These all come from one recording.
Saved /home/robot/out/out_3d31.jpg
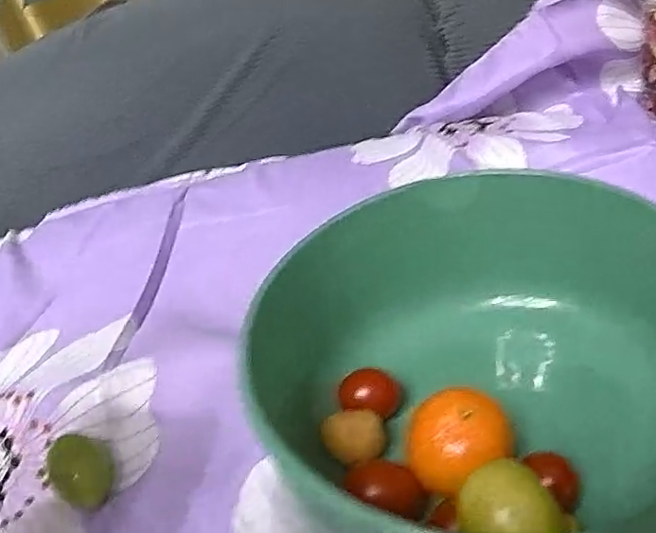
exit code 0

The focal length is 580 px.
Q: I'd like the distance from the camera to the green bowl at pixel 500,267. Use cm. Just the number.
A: 30.1
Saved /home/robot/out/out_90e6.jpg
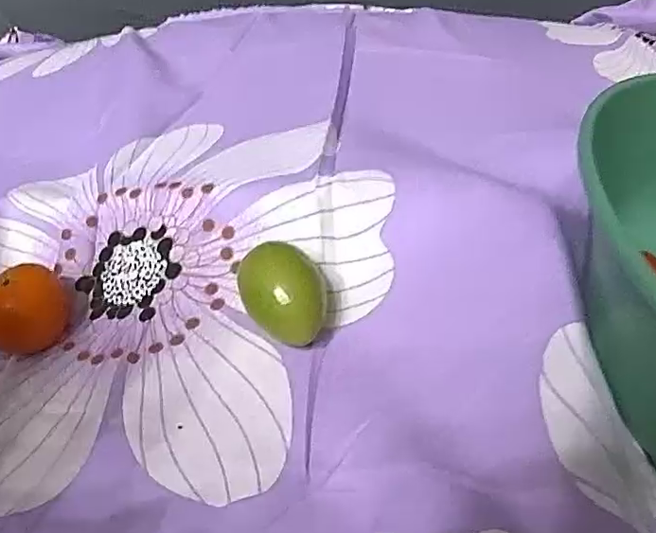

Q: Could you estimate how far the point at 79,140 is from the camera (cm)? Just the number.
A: 37.5
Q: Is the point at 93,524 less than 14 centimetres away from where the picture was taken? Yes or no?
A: no
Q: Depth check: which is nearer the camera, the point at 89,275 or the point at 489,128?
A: point at 89,275
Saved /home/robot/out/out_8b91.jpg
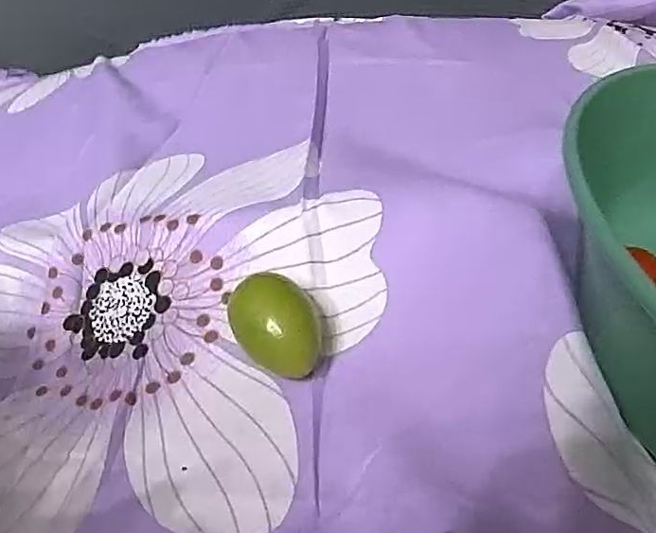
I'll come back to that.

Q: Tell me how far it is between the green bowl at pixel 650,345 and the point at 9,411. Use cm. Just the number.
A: 24.9
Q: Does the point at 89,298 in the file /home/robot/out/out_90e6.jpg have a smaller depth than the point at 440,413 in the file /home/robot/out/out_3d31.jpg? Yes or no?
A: no
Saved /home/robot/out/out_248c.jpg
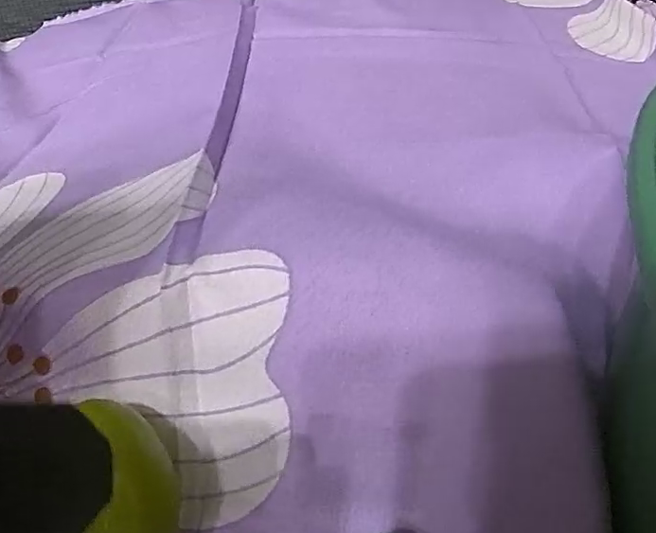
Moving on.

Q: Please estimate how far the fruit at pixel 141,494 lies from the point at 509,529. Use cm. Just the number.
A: 7.9
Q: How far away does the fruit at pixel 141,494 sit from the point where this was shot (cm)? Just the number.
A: 11.6
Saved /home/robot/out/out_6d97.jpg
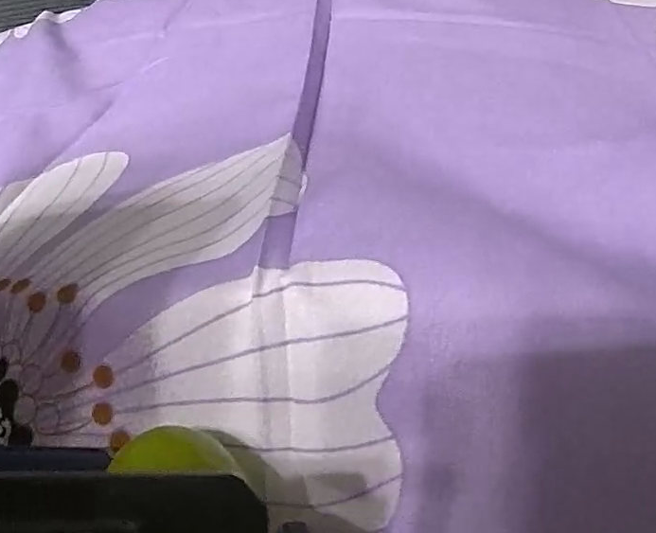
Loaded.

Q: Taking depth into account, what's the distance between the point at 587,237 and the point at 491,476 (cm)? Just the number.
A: 9.1
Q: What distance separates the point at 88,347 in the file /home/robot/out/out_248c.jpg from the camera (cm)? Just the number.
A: 15.0
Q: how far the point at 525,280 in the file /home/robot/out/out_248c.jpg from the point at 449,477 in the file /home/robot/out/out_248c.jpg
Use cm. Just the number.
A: 5.3
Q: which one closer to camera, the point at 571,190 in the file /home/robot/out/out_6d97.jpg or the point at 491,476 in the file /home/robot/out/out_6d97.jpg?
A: point at 491,476 in the file /home/robot/out/out_6d97.jpg
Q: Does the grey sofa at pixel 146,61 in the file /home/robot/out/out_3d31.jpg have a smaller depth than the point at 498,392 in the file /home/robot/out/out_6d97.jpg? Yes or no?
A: no
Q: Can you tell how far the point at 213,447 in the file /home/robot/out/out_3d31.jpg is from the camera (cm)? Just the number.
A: 24.9
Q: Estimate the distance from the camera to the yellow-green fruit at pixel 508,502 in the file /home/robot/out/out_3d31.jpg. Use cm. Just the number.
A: 16.6
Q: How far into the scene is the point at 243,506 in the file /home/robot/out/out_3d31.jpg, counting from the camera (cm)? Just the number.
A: 20.9
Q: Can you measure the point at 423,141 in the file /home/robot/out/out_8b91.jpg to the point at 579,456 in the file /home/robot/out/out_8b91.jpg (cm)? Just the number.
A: 21.7
